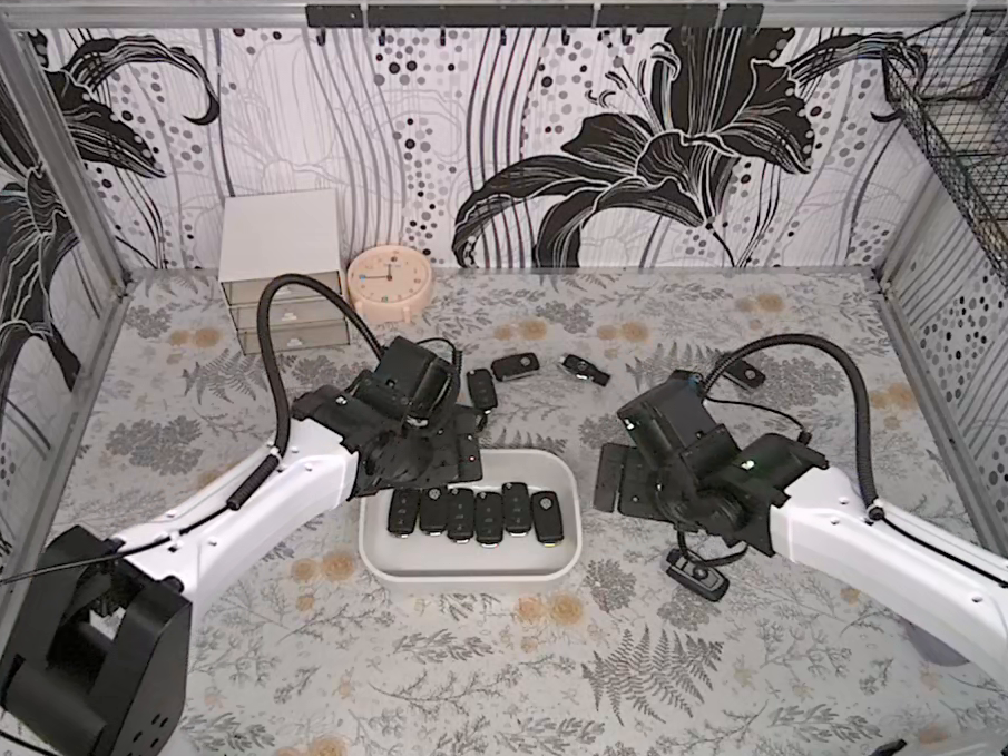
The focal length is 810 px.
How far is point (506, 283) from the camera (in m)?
1.233
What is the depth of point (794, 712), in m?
0.832
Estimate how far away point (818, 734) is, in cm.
82.0
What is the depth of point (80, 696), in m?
0.446
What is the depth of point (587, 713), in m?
0.835
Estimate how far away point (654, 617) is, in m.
0.904
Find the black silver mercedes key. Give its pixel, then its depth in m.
(575, 362), 1.110 m
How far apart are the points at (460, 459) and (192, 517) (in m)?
0.339
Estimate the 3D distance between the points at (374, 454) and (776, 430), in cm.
63.9
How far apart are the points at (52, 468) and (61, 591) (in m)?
0.704
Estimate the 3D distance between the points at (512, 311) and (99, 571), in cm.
79.4
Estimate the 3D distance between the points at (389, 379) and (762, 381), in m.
0.625
